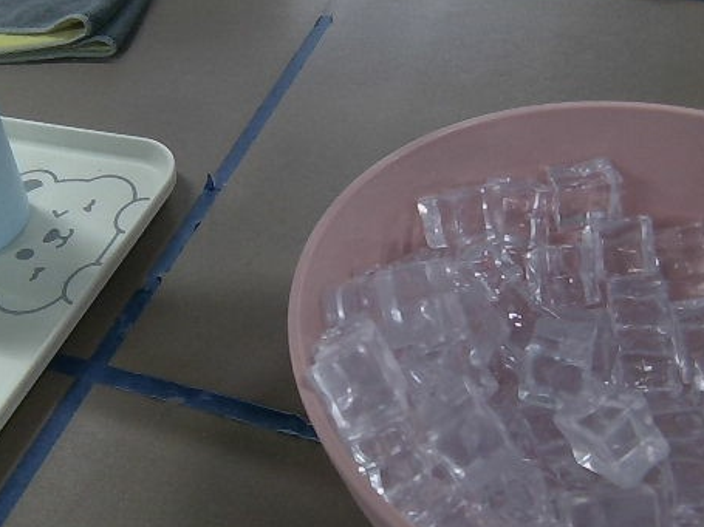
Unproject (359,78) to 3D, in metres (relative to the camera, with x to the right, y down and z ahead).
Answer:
(0.005, -0.119, 0.466)

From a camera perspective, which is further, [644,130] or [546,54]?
[546,54]

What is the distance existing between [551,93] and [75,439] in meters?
0.328

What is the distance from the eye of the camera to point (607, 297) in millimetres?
266

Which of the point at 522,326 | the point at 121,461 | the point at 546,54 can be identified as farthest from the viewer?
the point at 546,54

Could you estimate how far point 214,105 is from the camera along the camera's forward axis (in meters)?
0.456

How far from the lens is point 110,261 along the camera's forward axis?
0.348 meters

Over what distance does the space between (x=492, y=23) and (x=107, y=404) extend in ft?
1.182

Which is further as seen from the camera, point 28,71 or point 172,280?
point 28,71

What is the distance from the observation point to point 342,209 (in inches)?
10.11

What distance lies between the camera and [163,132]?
0.440 meters

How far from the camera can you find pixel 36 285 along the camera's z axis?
355 mm

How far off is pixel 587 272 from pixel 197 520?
0.568 ft

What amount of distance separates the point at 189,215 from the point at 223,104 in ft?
0.340

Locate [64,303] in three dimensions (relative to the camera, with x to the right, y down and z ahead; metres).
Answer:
(-0.139, 0.019, 0.344)

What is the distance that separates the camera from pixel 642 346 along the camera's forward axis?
0.826 ft

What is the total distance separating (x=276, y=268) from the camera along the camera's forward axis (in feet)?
1.162

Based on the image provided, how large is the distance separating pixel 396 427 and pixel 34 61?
0.427 metres

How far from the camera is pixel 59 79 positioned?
1.613 feet

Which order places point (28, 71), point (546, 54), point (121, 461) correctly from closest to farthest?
point (121, 461)
point (546, 54)
point (28, 71)

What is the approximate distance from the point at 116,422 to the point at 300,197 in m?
0.155

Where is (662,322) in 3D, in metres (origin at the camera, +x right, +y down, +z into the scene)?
(0.110, 0.021, 0.256)

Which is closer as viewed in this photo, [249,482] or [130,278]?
[249,482]
